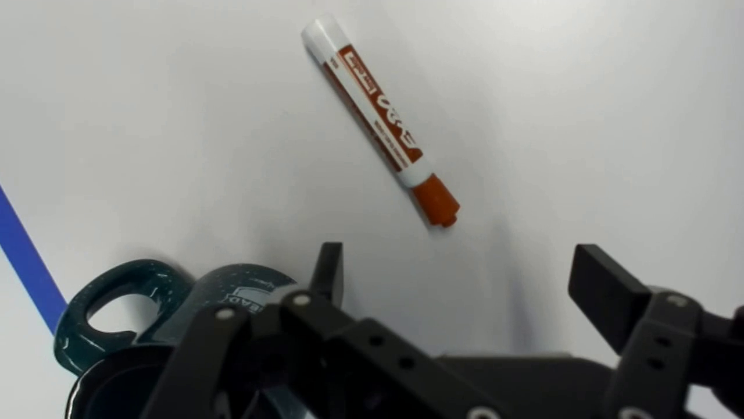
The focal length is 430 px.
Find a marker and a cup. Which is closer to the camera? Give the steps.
Marker: pixel (329, 45), depth ≈ 21.3 cm
Cup: pixel (117, 359), depth ≈ 17.5 cm
Comparison: 17.5 < 21.3
Closer: cup
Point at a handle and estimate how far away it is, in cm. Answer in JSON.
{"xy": [143, 277], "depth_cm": 24.8}
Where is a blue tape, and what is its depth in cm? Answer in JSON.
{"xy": [16, 245], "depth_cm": 27.7}
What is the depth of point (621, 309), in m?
0.128
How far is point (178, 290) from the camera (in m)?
0.249
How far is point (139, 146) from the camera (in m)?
0.245
